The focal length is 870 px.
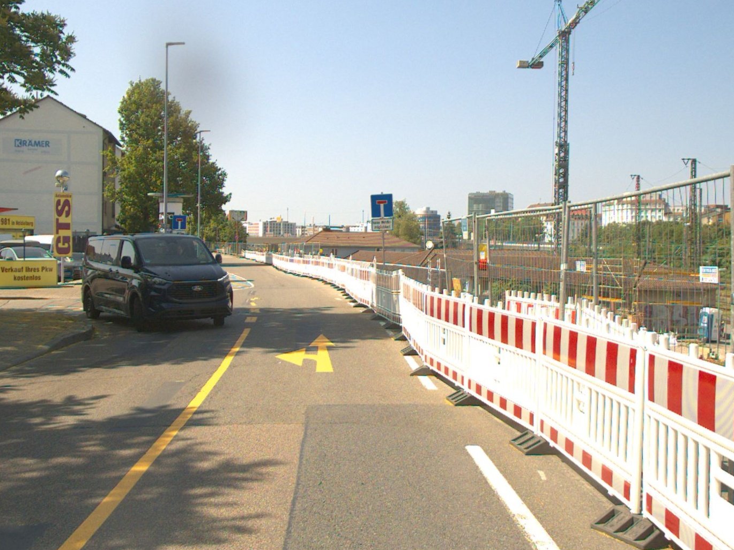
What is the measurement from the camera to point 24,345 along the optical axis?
14610mm

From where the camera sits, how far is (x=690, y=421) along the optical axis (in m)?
4.59

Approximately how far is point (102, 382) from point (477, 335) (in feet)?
16.6

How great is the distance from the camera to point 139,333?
17.7 meters

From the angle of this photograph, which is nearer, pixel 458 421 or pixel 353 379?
pixel 458 421

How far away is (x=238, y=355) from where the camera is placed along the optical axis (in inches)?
533

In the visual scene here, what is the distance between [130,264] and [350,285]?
455 inches

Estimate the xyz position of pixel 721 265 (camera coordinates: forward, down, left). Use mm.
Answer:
(5044, -50, -2053)

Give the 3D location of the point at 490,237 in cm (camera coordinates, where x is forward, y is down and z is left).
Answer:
(1130, -47, -160)

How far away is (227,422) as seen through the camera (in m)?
8.19

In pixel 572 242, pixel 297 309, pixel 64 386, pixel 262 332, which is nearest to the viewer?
pixel 572 242

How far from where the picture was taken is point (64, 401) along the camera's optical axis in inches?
373

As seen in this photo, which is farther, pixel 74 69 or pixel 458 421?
pixel 74 69

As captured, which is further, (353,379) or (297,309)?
(297,309)

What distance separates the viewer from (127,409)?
8913mm

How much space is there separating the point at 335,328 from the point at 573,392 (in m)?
11.6

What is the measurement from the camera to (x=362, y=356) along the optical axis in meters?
13.0

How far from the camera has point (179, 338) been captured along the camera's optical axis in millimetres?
16165

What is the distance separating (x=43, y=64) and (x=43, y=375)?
35.8 feet

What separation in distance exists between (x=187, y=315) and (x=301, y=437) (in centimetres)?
1068

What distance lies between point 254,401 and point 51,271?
95.0ft

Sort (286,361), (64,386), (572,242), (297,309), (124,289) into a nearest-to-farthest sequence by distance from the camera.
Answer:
(572,242) < (64,386) < (286,361) < (124,289) < (297,309)

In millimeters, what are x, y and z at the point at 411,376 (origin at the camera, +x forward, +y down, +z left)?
(11023, 1228, -563)
